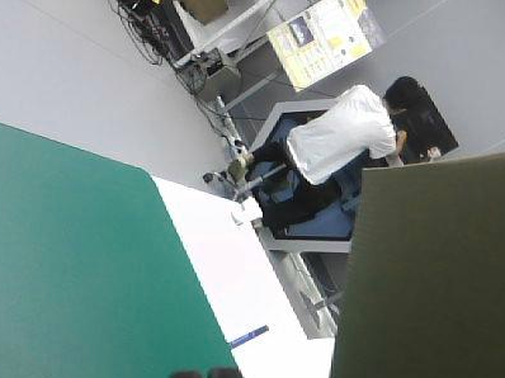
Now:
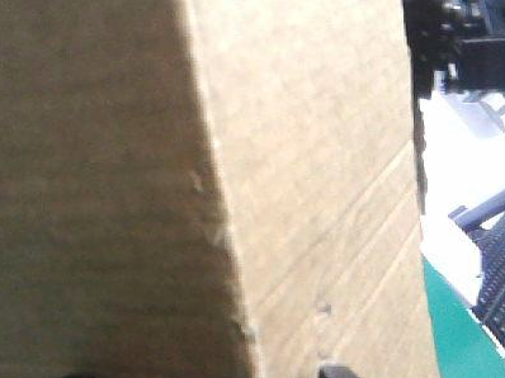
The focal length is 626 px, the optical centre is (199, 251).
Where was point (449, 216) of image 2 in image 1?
out of view
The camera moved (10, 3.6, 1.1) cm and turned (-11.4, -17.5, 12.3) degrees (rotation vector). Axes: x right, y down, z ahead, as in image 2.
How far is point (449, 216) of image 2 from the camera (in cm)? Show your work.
In image 1: out of view, so can't triangulate
Estimated depth ≈ 90.4 cm
